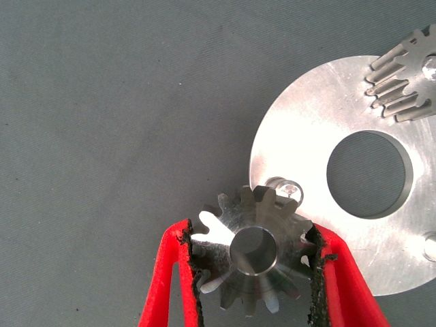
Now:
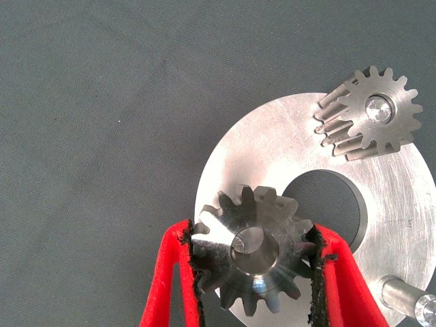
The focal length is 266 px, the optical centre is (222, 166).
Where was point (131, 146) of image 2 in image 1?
[191, 107]
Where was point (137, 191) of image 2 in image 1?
[197, 147]
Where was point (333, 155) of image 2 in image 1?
[382, 116]
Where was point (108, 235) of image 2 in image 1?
[172, 186]
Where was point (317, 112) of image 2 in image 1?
[369, 74]
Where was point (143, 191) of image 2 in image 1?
[202, 148]
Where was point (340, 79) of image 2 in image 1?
[394, 41]
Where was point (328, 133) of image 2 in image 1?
[378, 95]
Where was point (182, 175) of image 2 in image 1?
[237, 134]
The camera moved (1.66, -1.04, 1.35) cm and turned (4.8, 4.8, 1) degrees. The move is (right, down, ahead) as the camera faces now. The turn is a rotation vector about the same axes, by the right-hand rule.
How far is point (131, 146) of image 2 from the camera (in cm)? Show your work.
In image 1: (191, 107)
Lens distortion: small
With the camera's turn undone = (191, 107) rotated by (-4.8, -4.8, -1) degrees = (168, 130)
Shift in x = 168 − 131 = 37 px
Pixels from centre = 168 − 222 = -54 px
Depth = (focal length × move right − pixels from centre × move ahead) ÷ shift = (266 × 1.66 − (-54) × 1.35) ÷ 37 = (441.56 − (-72.9)) ÷ 37 = 514.46 ÷ 37 = 13.9 cm
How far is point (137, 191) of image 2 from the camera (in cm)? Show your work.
In image 1: (197, 147)
Lens distortion: small
With the camera's turn undone = (197, 147) rotated by (-4.8, -4.8, -1) degrees = (174, 170)
Shift in x = 174 − 137 = 37 px
Pixels from centre = 174 − 222 = -48 px
Depth = (focal length × move right − pixels from centre × move ahead) ÷ shift = (266 × 1.66 − (-48) × 1.35) ÷ 37 = (441.56 − (-64.8)) ÷ 37 = 506.36 ÷ 37 = 13.7 cm
